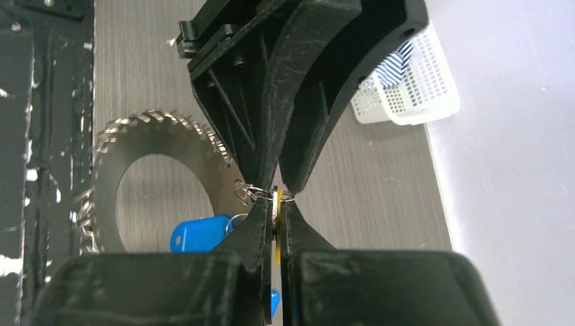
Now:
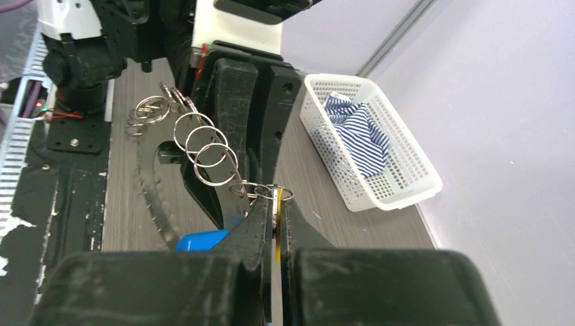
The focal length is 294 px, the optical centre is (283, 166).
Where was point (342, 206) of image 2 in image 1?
[351, 117]
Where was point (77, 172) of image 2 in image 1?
[57, 39]
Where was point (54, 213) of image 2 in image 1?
[35, 85]
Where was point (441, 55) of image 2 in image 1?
out of view
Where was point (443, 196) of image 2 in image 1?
[455, 118]
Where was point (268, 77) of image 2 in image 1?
moved
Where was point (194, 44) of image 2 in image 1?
out of view
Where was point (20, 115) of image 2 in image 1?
out of view
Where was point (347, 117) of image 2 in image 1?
hidden
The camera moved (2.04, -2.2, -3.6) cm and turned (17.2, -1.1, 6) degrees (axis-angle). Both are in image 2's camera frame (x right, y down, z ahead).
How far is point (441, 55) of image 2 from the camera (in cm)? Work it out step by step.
In image 1: out of view, so can't triangulate
Depth ≈ 77.1 cm
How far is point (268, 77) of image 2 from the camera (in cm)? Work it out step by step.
In image 1: it moved, so can't triangulate
Depth ≈ 17.8 cm
